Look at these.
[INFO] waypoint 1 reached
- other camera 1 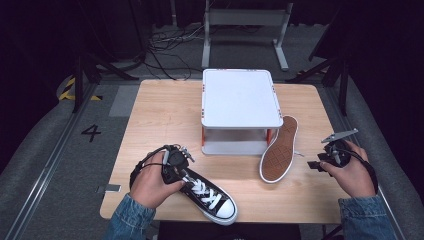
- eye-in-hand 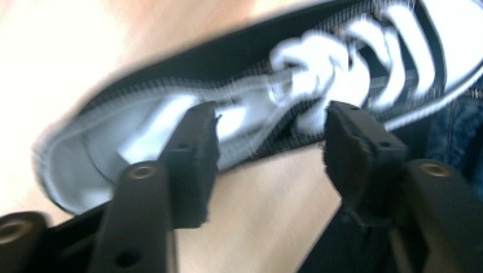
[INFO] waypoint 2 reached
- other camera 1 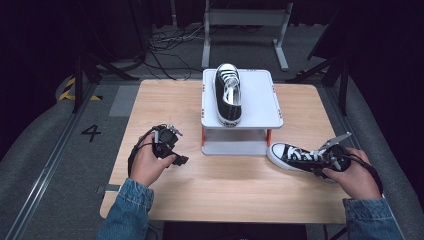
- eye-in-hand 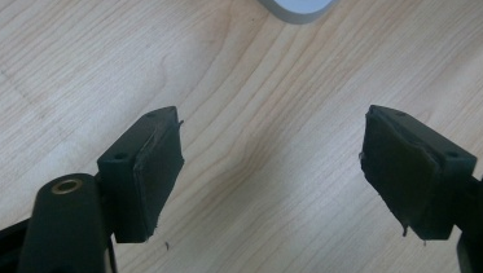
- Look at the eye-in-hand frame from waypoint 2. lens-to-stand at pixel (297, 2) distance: 16.3 centimetres
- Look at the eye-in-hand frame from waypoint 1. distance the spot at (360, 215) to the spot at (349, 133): 2.5 centimetres
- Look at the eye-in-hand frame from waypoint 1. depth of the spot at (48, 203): 17.2 centimetres
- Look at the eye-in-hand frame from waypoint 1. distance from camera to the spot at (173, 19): 17.8 centimetres
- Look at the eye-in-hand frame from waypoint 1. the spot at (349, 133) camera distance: 8.9 centimetres
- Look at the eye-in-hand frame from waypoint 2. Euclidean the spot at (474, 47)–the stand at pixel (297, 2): 12.3 centimetres
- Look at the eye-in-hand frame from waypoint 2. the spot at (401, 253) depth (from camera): 15.7 centimetres
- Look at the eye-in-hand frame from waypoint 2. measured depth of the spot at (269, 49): 16.9 centimetres
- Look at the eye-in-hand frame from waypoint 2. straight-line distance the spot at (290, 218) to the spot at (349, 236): 3.6 centimetres
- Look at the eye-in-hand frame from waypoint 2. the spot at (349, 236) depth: 15.7 centimetres
